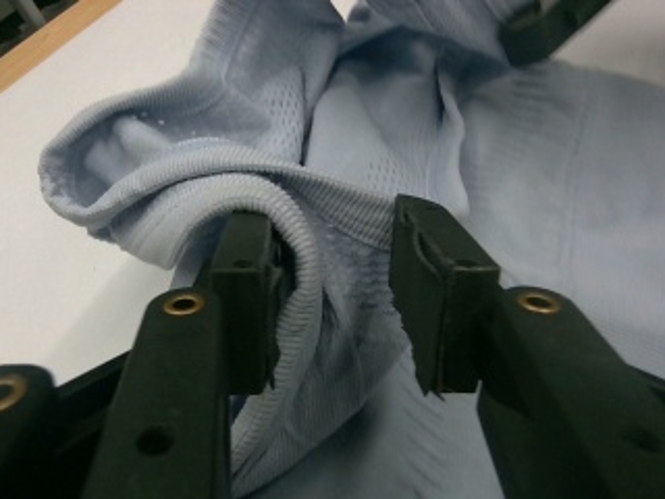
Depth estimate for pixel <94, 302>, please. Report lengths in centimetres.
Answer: 19.9
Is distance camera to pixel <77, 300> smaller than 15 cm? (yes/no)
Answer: No
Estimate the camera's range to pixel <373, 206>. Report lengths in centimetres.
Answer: 11.1
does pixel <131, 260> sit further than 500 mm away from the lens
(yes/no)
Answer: No
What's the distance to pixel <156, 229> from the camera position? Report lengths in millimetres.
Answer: 108
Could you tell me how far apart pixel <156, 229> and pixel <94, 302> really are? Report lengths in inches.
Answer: 4.6
